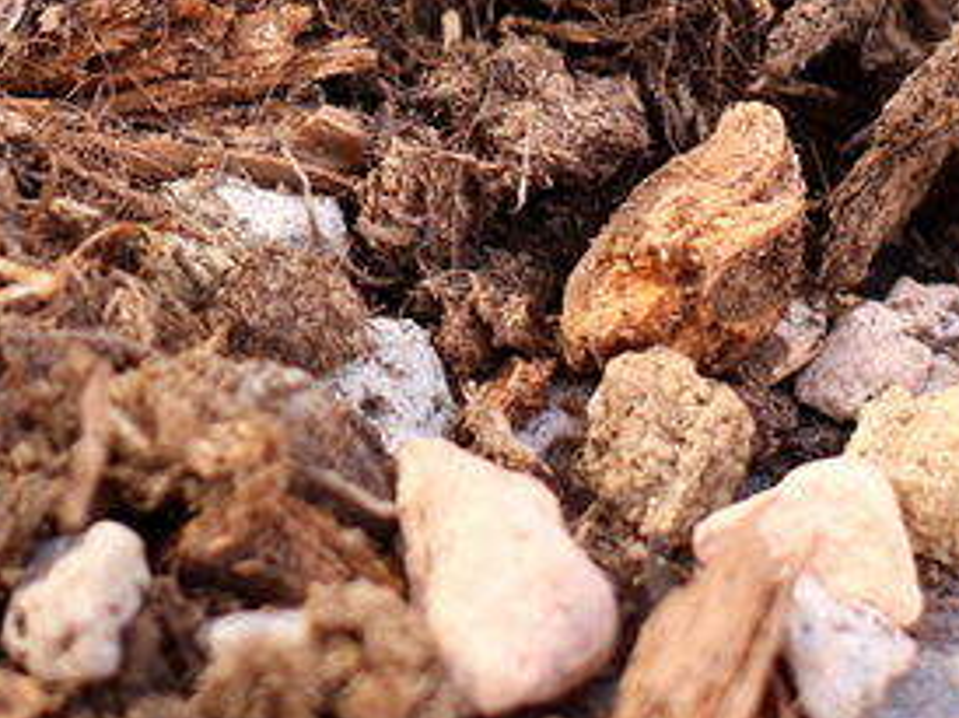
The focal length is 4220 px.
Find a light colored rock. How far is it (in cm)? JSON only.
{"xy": [498, 579], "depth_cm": 25.3}
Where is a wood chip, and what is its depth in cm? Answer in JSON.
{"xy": [691, 691], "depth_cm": 25.0}
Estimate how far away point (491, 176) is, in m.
0.283
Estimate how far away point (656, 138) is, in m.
0.292
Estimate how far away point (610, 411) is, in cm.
27.2
